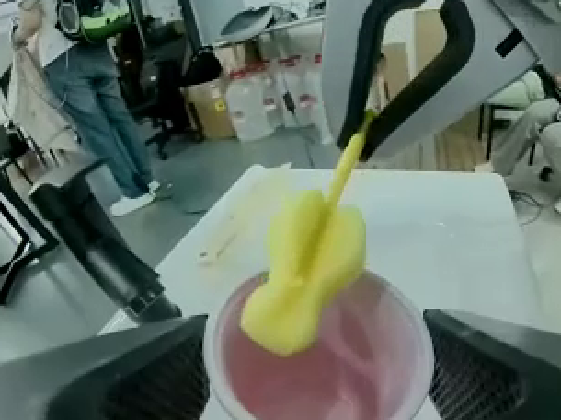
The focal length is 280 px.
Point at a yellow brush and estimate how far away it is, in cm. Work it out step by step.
Position in the image: (315, 240)
Edge pixels: (284, 207), (364, 263)
Span in pixels = √((364 - 284)² + (263 - 207)²) = 98 px
True span ≈ 3.1 cm
Depth = focal length × true span / span in pixels = 280 × 3.1 / 98 = 8.9 cm
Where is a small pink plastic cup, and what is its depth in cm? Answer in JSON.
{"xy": [368, 371], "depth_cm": 8.5}
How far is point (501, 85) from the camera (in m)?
0.109
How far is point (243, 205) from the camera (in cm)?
39.5
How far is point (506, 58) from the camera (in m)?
0.102
